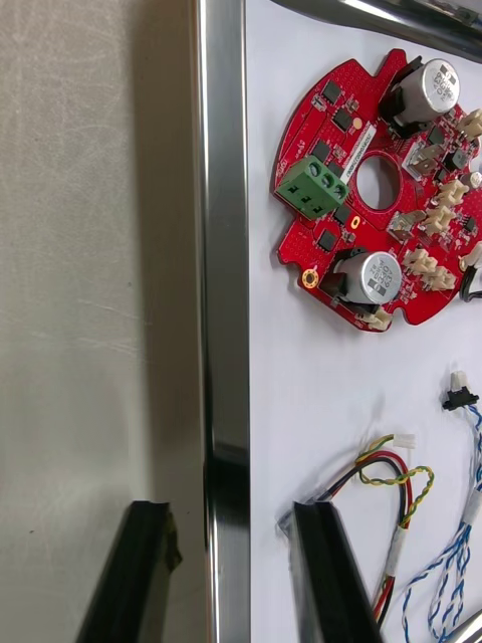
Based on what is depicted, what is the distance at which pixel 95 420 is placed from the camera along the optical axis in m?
0.111

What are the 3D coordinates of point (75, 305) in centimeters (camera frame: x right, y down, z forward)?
(-4.1, -0.4, 10.4)

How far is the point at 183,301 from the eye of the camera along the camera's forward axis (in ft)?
0.388

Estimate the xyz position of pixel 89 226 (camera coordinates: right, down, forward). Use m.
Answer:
(-0.037, -0.024, 0.102)

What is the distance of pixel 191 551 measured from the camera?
5.29 inches

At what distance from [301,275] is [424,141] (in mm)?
66

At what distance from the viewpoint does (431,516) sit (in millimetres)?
207

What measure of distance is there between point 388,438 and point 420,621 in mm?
129

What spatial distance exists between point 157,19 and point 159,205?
4.7cm

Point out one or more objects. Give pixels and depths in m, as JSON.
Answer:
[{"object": "circuit board", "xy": [376, 191], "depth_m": 0.138}]

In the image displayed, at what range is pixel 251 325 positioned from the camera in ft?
0.431

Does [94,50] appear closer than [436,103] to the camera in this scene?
Yes

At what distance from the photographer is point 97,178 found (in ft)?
0.331

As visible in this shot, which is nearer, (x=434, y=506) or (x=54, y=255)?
(x=54, y=255)

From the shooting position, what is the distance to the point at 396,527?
7.61 inches

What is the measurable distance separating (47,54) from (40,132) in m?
0.017

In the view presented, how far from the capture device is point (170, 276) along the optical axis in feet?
0.377
